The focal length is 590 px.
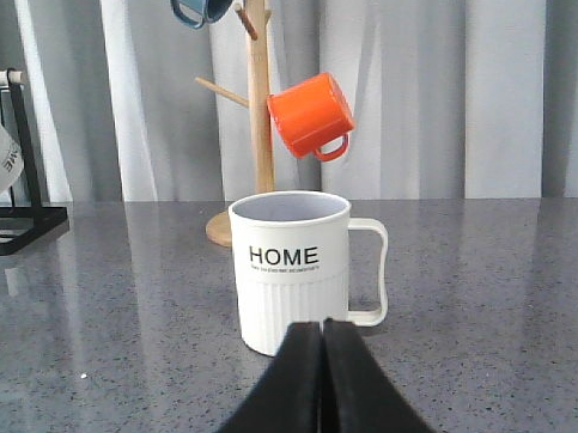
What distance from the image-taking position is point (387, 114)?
727 millimetres

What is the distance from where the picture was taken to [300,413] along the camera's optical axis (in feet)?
0.262

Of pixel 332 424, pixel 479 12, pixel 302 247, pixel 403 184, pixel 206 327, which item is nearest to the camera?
pixel 332 424

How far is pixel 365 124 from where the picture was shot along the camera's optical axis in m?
0.735

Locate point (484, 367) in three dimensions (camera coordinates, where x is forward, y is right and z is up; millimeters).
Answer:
(373, 125, -97)

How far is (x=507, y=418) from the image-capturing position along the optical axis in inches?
12.76

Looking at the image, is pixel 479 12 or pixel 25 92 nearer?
pixel 479 12

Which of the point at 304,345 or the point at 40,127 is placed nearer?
the point at 304,345

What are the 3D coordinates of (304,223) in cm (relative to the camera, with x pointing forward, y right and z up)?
(36.2, 1.0, -0.4)

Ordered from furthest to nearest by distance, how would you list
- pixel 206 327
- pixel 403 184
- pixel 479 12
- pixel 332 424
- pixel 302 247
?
pixel 403 184
pixel 479 12
pixel 206 327
pixel 302 247
pixel 332 424

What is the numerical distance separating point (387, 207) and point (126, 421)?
0.458 metres

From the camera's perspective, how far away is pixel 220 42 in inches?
29.19

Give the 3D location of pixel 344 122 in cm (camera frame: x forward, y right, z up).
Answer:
(59.5, 5.6, 9.5)

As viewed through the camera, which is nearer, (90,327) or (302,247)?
(302,247)

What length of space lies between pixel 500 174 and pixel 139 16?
19.30 inches

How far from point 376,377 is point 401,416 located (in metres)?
0.012

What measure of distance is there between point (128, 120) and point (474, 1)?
451 millimetres

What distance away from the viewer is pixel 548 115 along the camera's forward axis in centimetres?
71.8

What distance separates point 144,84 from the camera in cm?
76.2

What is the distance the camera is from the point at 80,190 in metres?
0.830

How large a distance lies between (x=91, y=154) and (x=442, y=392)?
631mm

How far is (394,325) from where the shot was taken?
432 millimetres
